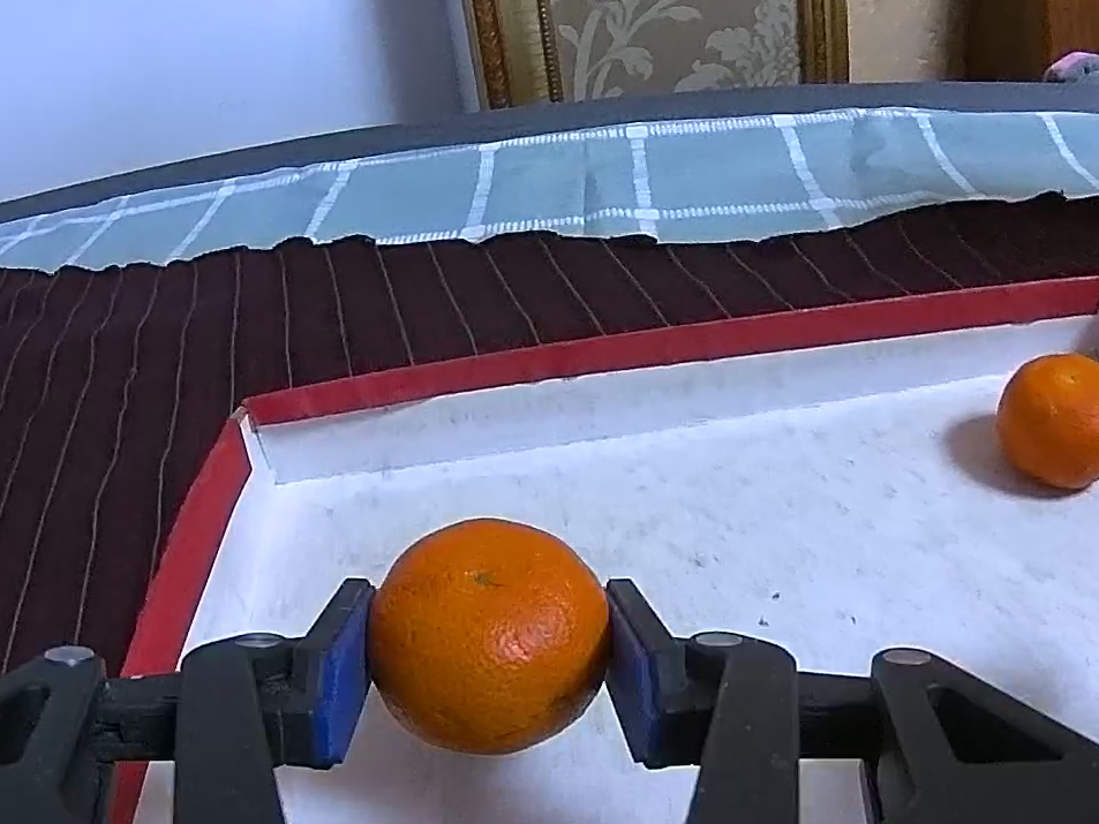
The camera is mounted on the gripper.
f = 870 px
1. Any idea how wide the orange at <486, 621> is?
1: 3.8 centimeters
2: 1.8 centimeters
1
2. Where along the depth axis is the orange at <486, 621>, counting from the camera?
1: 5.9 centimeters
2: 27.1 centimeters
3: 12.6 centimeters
3
